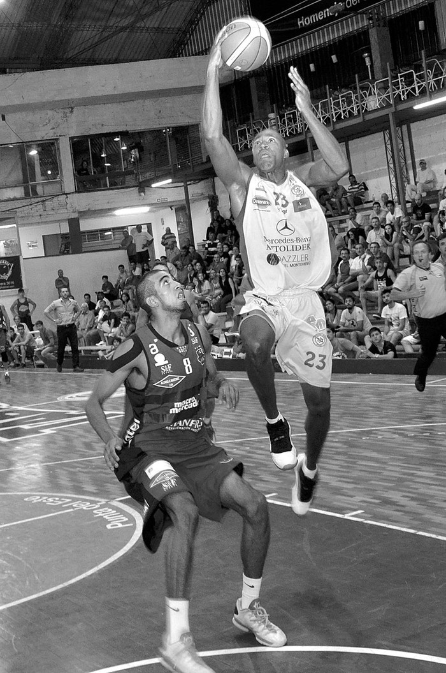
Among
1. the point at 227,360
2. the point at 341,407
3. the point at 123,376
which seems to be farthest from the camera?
the point at 227,360

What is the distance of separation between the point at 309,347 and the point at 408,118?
19.3 meters

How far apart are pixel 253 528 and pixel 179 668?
0.73 meters

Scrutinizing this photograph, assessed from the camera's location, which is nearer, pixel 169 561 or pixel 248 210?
pixel 169 561

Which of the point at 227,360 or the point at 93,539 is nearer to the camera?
the point at 93,539

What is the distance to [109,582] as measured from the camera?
464 cm

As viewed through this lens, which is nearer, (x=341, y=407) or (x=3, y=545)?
(x=3, y=545)

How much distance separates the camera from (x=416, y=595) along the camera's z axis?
157 inches

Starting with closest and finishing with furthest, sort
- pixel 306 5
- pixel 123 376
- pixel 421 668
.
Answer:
pixel 421 668, pixel 123 376, pixel 306 5

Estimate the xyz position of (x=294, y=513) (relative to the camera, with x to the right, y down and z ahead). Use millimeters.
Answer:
(503, 1251, 5746)

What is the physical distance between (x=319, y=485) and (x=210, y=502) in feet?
9.84

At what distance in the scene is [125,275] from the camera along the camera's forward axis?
2673 centimetres

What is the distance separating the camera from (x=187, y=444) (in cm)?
392

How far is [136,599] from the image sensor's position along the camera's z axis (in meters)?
4.28

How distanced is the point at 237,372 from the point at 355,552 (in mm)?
11340

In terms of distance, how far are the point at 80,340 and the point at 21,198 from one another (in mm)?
9450

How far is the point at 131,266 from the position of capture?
28.2 meters

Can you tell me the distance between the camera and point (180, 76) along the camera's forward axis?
28.6 metres

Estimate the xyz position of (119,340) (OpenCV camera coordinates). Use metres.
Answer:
(-2.55, 0.11, 19.95)

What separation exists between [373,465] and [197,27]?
2568 cm

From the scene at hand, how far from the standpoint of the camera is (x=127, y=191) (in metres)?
30.3

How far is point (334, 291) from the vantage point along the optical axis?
16.3 m

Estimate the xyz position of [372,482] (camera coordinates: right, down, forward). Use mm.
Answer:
(1199, 1171, 6508)
